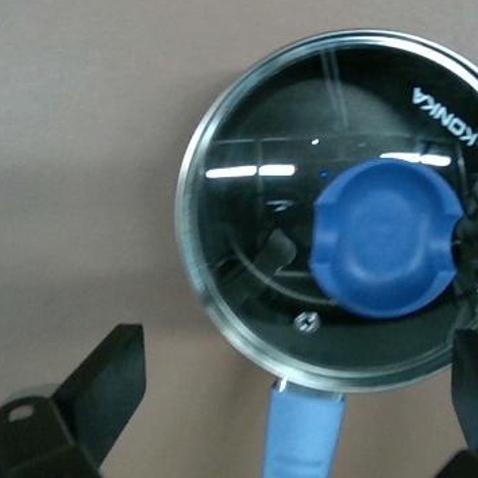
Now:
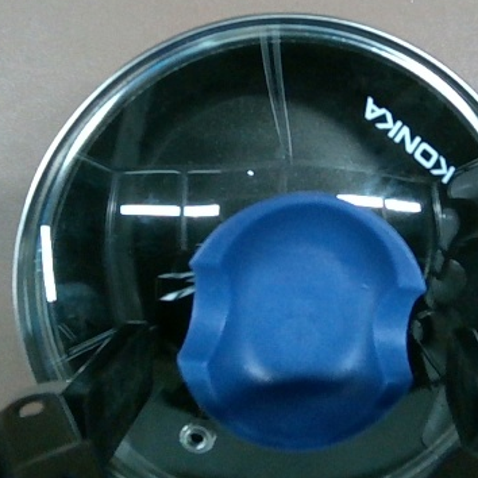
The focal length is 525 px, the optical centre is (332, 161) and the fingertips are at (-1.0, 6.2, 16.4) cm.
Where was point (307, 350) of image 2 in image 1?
[389, 257]
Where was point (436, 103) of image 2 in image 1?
[463, 88]
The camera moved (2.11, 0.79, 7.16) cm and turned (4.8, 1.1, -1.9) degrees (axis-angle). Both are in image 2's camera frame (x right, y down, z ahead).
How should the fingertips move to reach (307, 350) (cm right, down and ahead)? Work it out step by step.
Same point in image 1: (389, 257)
Lens distortion: small
With the camera's turn undone = (389, 257) rotated by (-4.8, -1.1, 1.9) degrees = (376, 305)
Disparity in x = 376 - 307 = 69 px
Pixels from centre = 376 - 332 = 44 px
Depth = (focal length × move right - pixels from centre × move ahead) / disparity = (525 × 2.11 - 44 × 7.16) / 69 = (1107.75 - 315.04) / 69 = 792.71 / 69 = 11.5 cm
Right of the camera = (x - centre x) × depth / focal length = (307 - 332) × 11.5 / 525 = -0.5 cm
Down from the camera = (y - centre y) × depth / focal length = (350 - 161) × 11.5 / 525 = 4.1 cm
From the fingertips = (right, down, depth) - fingertips = (-0.5, 4.1, 11.5) - (-1.0, 6.2, 16.4) = (0.5, -2.1, -4.9) cm
Between the fingers? no
